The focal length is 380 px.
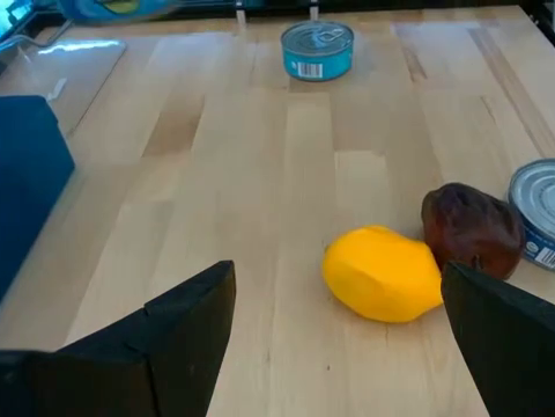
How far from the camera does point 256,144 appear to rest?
1.254 ft

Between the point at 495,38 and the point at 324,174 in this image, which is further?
the point at 495,38

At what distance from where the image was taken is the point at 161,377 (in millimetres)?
65

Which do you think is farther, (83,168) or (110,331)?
(83,168)

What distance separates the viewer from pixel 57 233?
0.321 meters

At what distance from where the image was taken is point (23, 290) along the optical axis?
0.938ft

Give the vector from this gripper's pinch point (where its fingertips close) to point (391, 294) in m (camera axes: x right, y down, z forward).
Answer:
(0.055, 0.034, 0.122)

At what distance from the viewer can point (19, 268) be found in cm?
29.9

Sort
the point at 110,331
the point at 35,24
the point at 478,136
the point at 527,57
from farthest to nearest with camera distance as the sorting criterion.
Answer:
the point at 35,24 > the point at 527,57 > the point at 478,136 > the point at 110,331

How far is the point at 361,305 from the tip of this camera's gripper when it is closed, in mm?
146

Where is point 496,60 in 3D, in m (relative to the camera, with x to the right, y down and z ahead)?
(0.283, -0.191, 0.465)

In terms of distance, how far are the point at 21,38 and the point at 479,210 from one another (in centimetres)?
63.4

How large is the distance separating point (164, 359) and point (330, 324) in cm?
20.2

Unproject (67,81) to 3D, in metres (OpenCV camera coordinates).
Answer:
(-0.261, -0.158, 0.483)

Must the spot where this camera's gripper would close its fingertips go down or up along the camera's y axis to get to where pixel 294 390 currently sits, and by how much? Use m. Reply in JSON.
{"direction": "down", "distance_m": 0.091}

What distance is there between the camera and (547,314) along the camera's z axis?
2.69 inches

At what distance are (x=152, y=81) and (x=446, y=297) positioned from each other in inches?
18.11

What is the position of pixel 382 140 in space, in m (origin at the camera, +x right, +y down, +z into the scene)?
(0.107, -0.069, 0.376)

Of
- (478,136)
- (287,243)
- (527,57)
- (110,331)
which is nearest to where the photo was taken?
(110,331)

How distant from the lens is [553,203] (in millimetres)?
258

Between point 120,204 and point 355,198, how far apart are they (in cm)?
20.7

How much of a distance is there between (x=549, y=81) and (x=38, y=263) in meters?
0.565

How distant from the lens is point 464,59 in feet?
1.547

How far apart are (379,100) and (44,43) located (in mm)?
480

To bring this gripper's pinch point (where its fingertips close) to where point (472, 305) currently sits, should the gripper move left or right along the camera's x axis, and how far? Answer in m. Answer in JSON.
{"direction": "right", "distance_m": 0.030}

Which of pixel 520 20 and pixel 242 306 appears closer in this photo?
pixel 242 306

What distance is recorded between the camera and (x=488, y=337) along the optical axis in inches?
3.13
